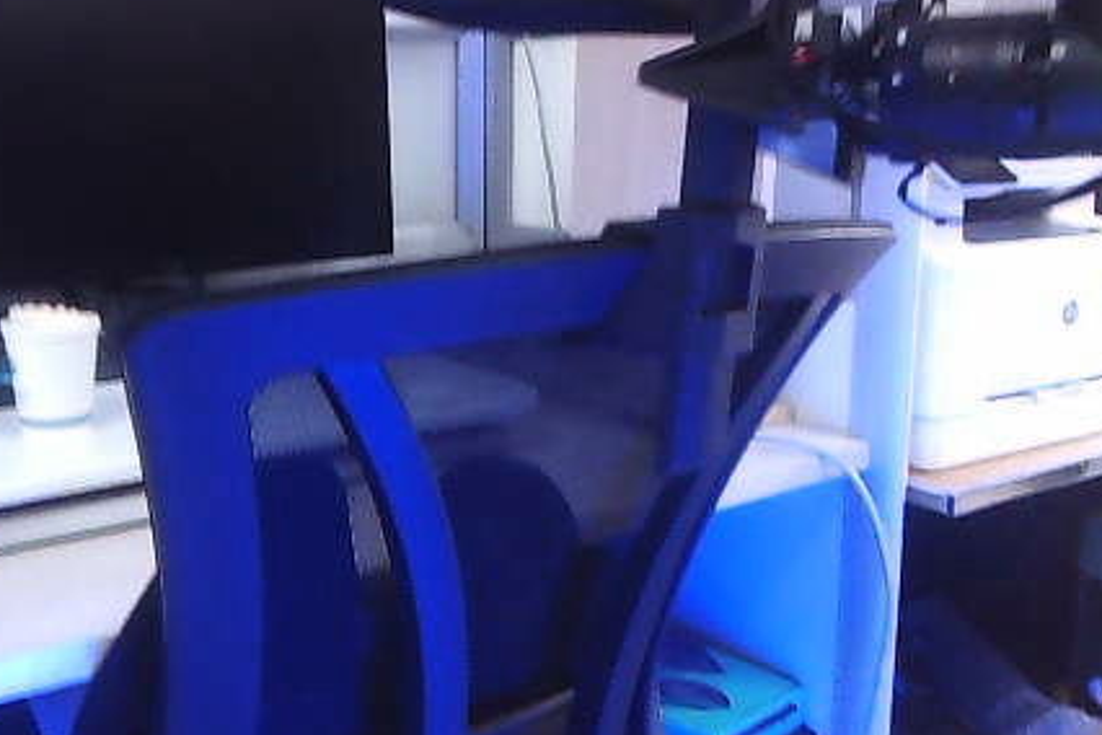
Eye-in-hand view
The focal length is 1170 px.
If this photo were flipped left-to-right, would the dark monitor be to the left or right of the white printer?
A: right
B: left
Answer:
A
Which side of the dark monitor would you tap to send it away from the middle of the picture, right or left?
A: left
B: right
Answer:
B
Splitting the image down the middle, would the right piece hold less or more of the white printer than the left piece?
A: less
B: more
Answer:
B
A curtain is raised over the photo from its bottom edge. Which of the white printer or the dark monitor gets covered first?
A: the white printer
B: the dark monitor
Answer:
A
